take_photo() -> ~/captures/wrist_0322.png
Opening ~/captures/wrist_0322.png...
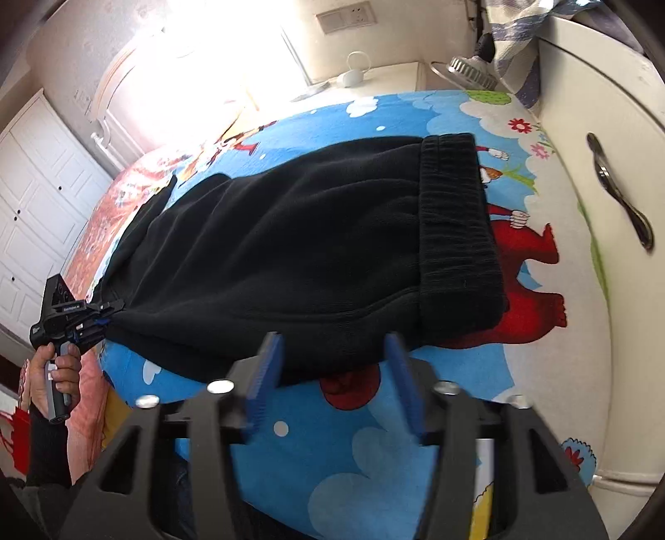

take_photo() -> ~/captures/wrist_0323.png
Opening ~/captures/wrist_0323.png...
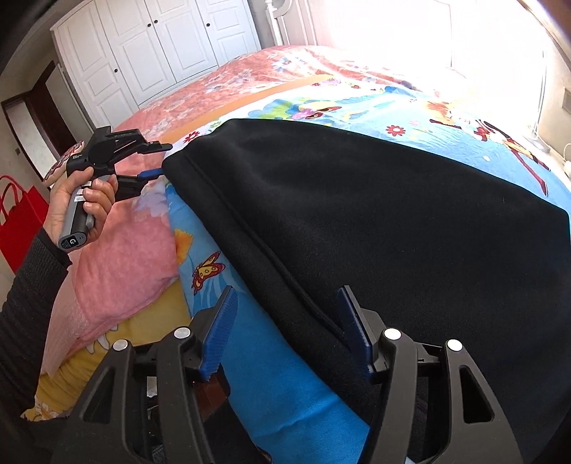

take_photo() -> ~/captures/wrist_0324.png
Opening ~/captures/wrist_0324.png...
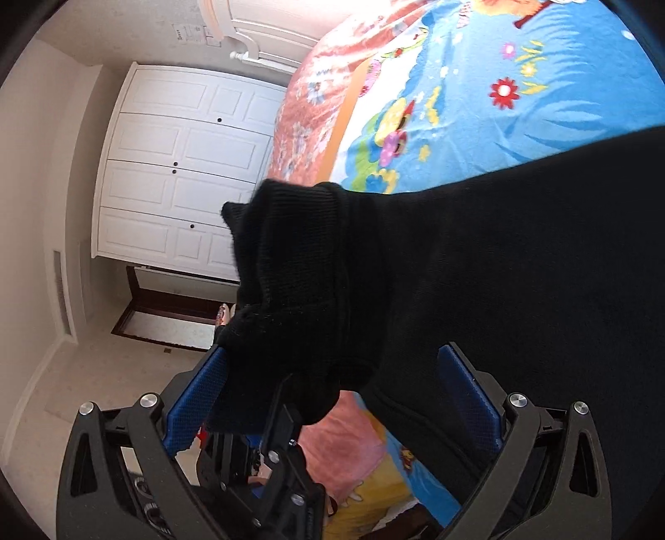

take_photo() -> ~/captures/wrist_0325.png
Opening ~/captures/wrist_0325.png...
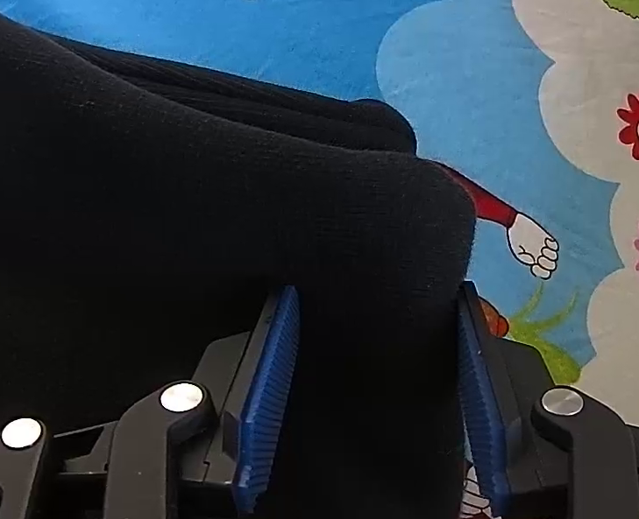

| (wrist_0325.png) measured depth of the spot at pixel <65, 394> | 11.2 centimeters. |
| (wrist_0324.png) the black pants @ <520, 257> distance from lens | 11.9 centimeters. |
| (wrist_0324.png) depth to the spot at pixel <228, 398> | 11.3 centimeters. |
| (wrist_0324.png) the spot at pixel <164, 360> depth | 234.1 centimeters. |
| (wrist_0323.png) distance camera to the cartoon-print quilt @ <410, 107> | 34.1 centimeters. |
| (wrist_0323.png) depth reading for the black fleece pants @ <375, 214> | 17.9 centimeters. |
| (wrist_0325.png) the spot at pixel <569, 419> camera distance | 7.4 centimeters. |
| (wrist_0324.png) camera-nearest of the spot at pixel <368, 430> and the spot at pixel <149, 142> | The spot at pixel <368, 430>. |
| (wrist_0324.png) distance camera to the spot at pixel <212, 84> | 140.8 centimeters. |
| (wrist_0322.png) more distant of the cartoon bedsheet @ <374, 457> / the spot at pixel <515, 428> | The cartoon bedsheet @ <374, 457>. |
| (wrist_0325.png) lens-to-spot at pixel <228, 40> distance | 22.0 centimeters. |
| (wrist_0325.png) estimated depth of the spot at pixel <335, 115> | 14.7 centimeters. |
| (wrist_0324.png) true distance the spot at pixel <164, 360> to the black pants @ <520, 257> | 318.3 centimeters. |
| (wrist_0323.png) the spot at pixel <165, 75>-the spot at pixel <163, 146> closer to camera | The spot at pixel <163, 146>. |
